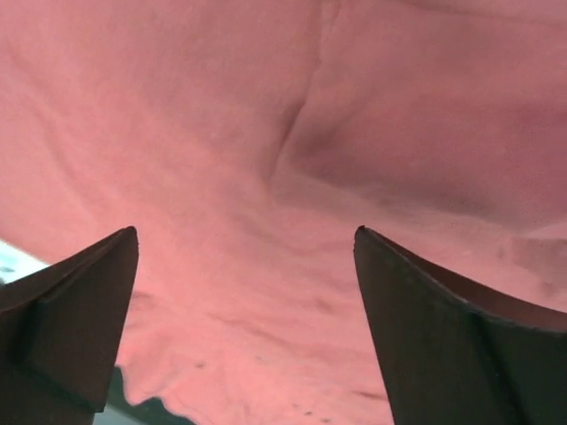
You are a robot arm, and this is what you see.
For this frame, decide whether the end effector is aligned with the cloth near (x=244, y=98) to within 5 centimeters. yes
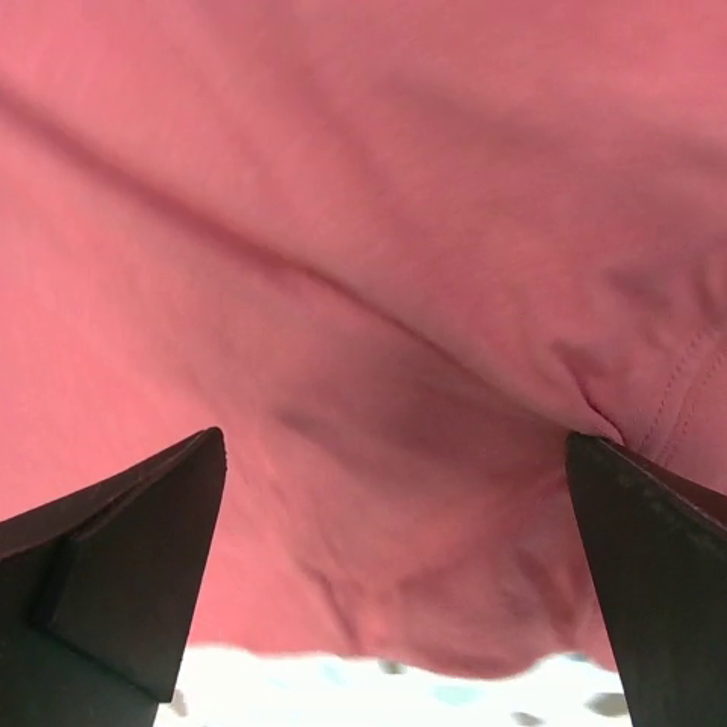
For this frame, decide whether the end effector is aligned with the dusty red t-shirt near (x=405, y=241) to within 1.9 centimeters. no
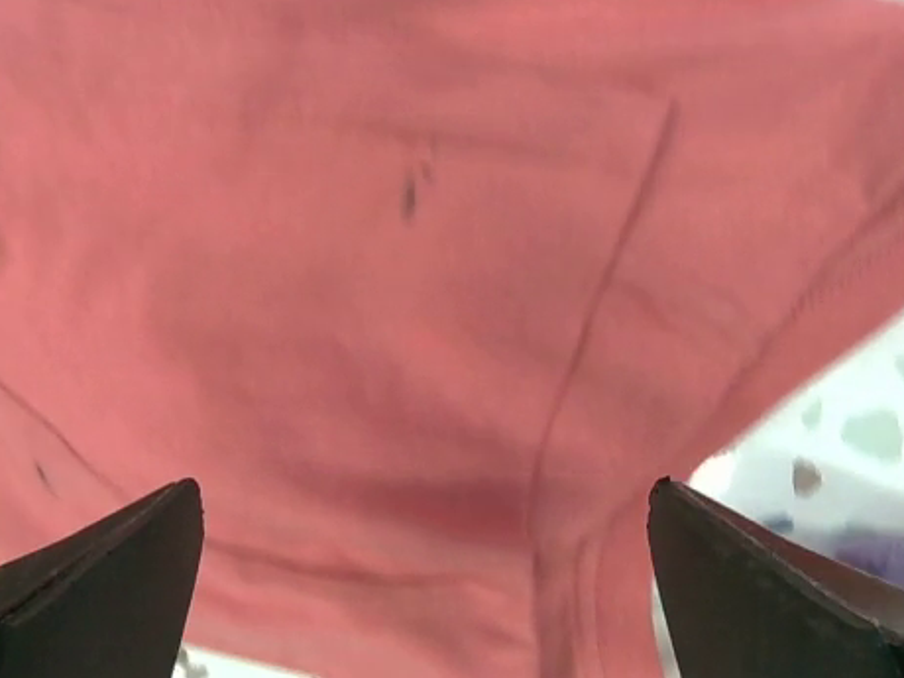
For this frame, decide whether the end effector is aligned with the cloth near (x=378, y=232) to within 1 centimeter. no
